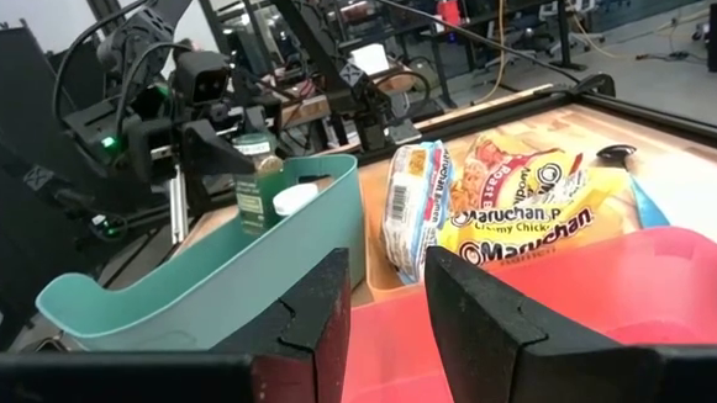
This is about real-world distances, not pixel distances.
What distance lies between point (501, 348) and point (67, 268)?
351.8cm

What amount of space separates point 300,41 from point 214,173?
33.2 centimetres

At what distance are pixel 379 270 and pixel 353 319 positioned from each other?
0.101 m

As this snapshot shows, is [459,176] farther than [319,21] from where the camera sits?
No

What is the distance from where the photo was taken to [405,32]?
12.392 feet

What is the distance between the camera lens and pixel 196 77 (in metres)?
0.394

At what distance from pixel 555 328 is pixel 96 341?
24.5cm

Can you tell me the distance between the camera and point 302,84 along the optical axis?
6.430ft

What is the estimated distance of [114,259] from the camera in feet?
10.674

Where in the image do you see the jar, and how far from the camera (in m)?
(258, 184), 0.424 m

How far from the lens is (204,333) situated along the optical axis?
0.243 m

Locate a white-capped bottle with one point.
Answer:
[294, 200]

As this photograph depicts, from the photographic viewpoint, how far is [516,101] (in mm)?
797

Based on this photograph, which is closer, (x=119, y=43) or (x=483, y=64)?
(x=119, y=43)

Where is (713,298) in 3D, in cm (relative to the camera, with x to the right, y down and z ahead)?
(21.1, 5.8, 23.6)

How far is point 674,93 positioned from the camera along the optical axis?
2767 millimetres

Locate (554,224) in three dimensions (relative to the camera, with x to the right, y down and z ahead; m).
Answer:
(0.129, 0.015, 0.262)

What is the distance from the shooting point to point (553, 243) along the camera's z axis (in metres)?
0.262

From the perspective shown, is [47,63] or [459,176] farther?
[47,63]
